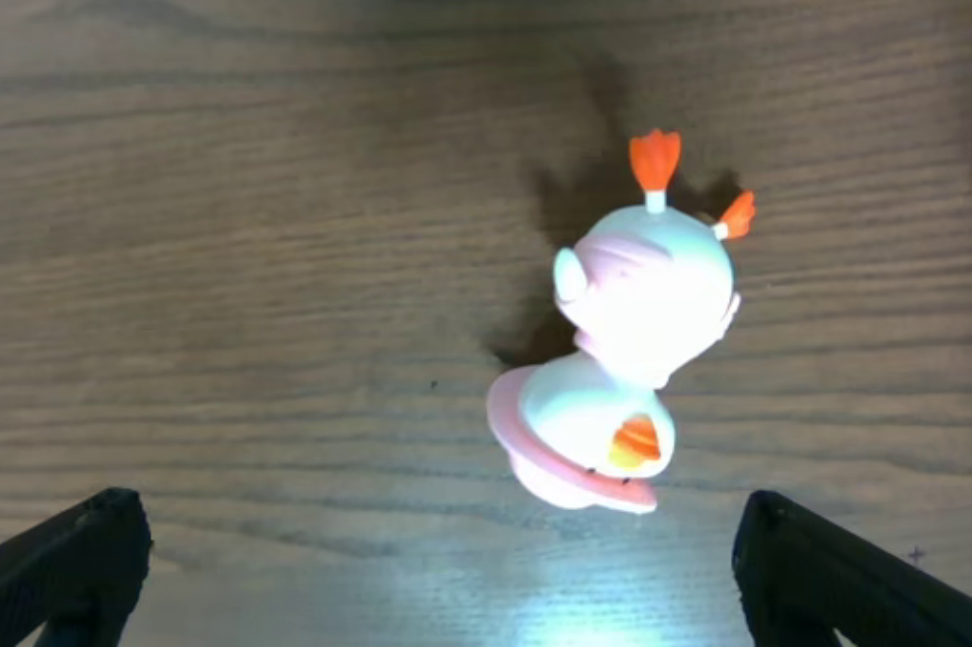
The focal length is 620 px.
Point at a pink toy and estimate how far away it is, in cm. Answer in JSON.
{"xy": [644, 294], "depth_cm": 19.0}
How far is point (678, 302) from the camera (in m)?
0.19
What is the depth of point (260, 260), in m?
0.26
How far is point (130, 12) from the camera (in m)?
0.26
